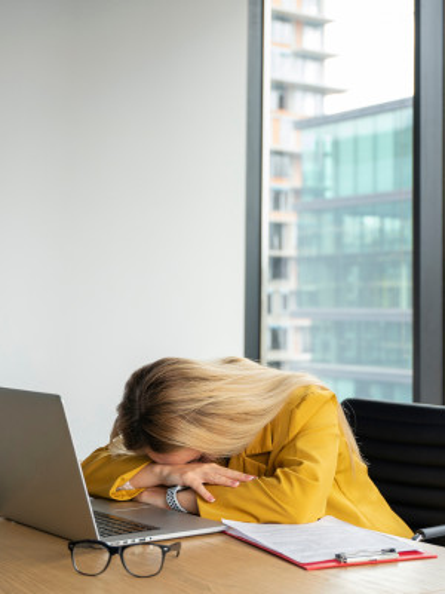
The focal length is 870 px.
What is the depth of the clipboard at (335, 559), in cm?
143.6
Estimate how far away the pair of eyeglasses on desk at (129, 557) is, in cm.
143.2
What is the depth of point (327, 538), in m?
1.562
